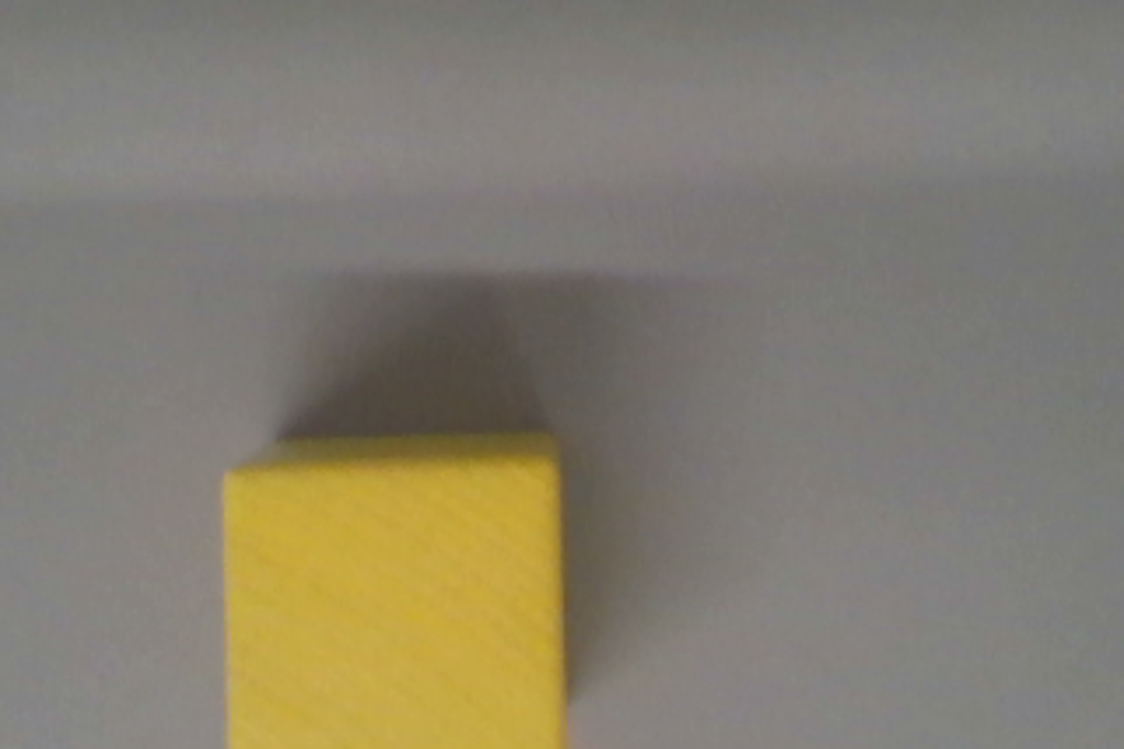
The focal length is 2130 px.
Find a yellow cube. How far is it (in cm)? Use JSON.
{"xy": [393, 565], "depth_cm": 27.4}
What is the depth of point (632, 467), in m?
0.318
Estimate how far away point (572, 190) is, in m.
0.315
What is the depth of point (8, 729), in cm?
32.1
